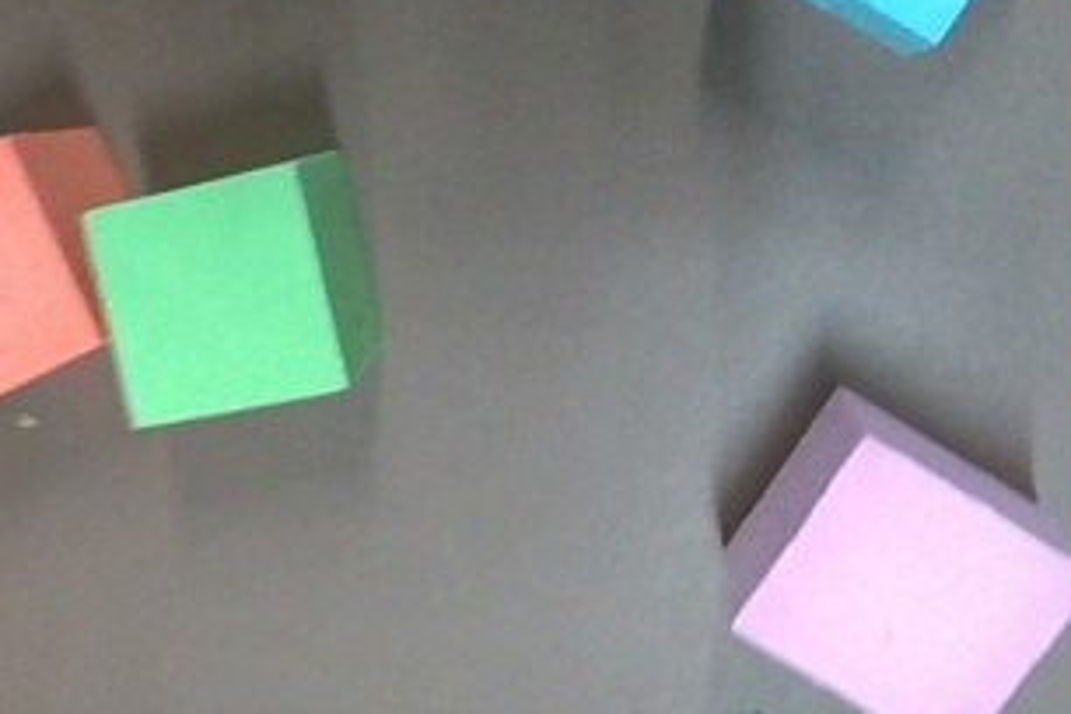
Q1. Which direction, right or left, would the green block near [232, 281] need to go to end up on the other side of the pink block near [901, 579] as seen by the camera?
A: right B: left
A1. A

Q2. If we keep only the pixel columns to the left of the green block near [232, 281]'s center, is the pink block near [901, 579]'s center kept?
A: yes B: no
A2. B

